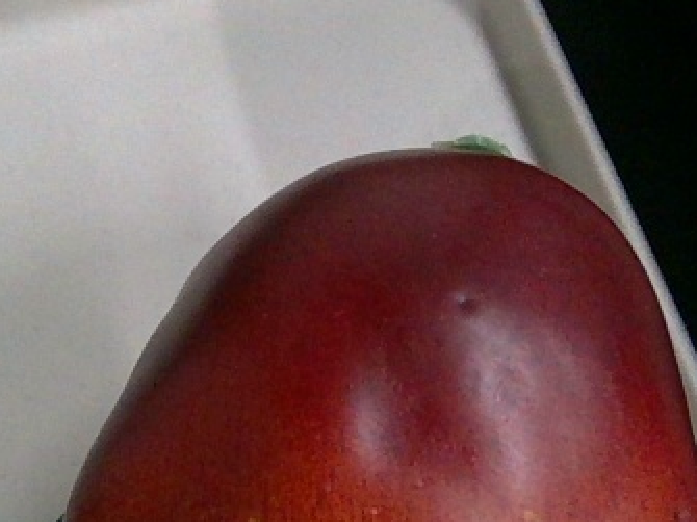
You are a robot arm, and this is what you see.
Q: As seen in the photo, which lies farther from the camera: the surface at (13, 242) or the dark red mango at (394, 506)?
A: surface at (13, 242)
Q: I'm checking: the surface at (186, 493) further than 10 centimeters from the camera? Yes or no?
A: No.
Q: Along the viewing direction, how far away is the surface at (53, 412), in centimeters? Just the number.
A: 15.1
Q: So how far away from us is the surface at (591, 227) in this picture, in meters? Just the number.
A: 0.084
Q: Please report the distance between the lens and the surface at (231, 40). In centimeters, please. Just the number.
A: 18.8
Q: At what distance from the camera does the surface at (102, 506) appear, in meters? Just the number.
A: 0.069
